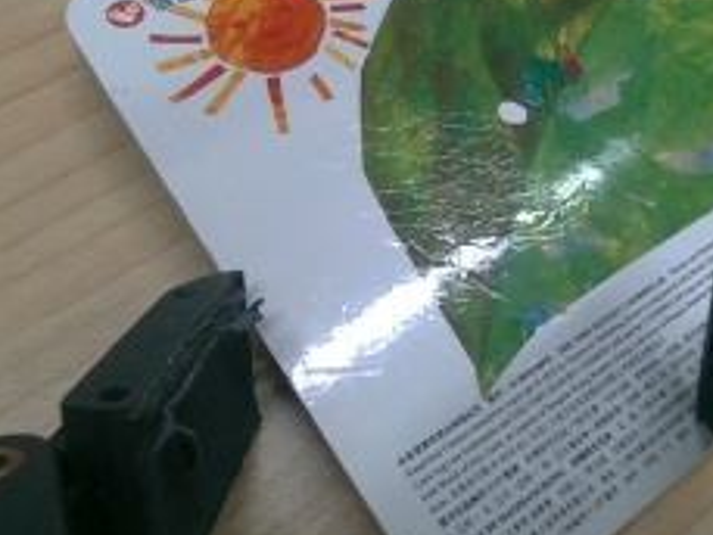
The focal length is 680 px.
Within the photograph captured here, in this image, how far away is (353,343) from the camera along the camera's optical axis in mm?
94

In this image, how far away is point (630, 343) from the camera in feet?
0.323

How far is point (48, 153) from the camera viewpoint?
0.418 feet

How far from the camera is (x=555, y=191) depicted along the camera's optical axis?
0.113m

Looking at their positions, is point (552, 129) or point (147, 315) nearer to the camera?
point (147, 315)

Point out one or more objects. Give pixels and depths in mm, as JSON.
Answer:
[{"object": "orange sun", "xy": [263, 23], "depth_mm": 131}]

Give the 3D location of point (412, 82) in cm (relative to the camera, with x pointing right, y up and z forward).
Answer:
(1.0, 3.4, 12.3)

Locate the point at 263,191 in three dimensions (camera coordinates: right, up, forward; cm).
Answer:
(-1.4, 1.1, 10.3)

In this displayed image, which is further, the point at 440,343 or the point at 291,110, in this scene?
the point at 291,110

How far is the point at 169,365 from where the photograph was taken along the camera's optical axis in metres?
0.071

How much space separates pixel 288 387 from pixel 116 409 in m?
0.038

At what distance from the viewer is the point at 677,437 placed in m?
0.097

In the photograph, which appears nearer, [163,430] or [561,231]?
[163,430]

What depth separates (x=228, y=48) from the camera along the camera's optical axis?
12.8 cm

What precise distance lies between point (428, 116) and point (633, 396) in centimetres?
5.5

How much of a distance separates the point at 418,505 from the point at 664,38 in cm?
10.9

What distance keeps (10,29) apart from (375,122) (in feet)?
0.258

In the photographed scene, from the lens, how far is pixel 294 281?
0.320 ft
